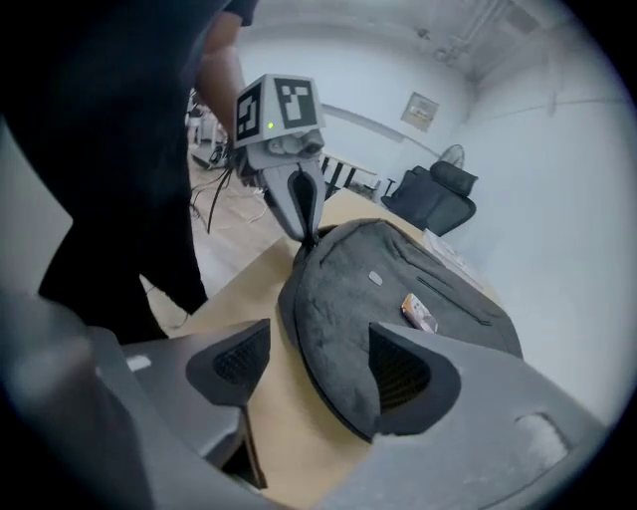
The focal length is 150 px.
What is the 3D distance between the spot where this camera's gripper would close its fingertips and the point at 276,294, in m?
0.09

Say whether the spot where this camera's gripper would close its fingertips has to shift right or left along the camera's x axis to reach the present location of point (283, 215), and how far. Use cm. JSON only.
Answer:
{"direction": "left", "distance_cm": 3.0}

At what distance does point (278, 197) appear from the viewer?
150mm

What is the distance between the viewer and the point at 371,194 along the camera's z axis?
2481 mm

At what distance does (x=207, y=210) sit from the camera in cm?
132.1

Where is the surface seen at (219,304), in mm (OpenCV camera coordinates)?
(-111, 64, 146)

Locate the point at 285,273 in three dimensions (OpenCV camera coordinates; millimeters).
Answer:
(-47, 37, 210)

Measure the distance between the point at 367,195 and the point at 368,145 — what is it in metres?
0.84

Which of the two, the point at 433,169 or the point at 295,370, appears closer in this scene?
the point at 295,370

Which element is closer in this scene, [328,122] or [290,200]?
[290,200]

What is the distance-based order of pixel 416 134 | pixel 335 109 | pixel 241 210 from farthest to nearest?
pixel 335 109, pixel 416 134, pixel 241 210

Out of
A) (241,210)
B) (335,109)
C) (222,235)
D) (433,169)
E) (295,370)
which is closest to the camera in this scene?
(295,370)

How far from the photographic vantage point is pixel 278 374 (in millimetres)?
113

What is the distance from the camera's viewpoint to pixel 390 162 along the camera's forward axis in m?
2.14

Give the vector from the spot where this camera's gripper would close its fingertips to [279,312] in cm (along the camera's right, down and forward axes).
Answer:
(-3.8, 2.2, 5.8)

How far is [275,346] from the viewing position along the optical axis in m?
0.13

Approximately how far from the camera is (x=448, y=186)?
2.346 ft

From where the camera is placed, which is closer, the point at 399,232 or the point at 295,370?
the point at 295,370

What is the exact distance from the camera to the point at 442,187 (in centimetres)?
74.9

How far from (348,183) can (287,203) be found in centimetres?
212.5

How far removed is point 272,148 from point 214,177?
7.894 ft

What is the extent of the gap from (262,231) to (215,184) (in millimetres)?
1127

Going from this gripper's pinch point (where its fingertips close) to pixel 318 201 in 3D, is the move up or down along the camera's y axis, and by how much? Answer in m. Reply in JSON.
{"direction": "up", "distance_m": 0.109}

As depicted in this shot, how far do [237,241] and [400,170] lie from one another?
2549mm

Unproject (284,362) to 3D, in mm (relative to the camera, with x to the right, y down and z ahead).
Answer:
(-32, 110, 123)

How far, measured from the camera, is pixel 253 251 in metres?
1.18

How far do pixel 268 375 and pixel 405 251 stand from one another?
28.4 centimetres
